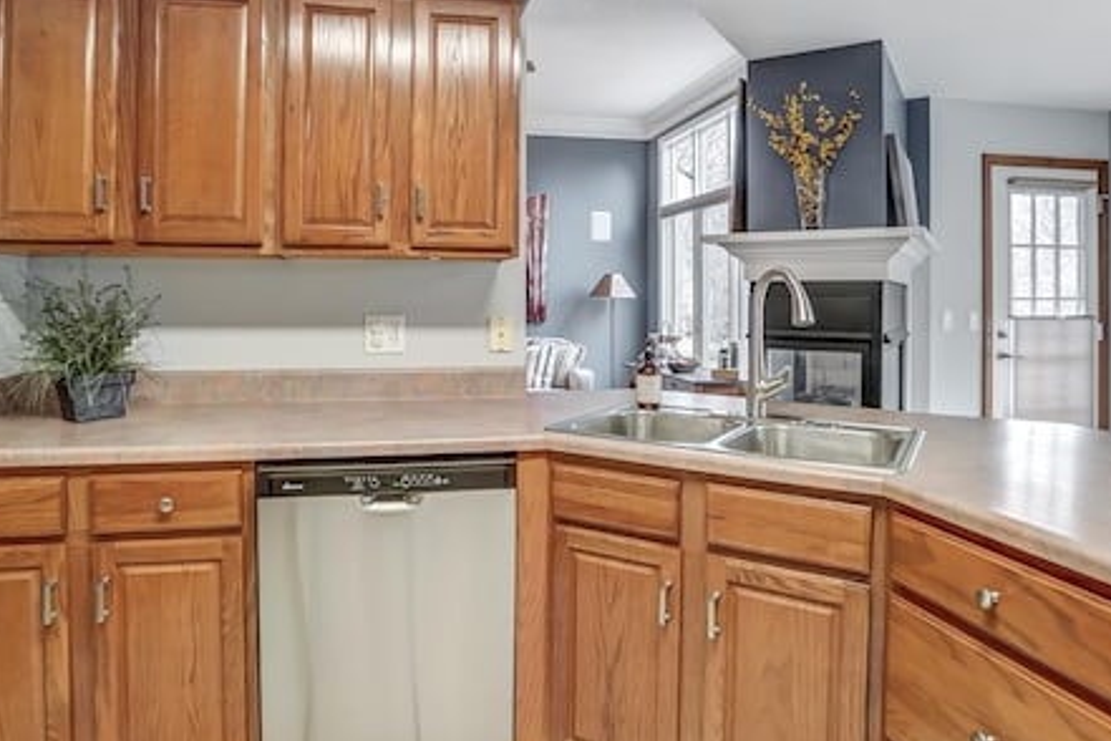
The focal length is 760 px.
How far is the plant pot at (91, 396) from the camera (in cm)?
208.6
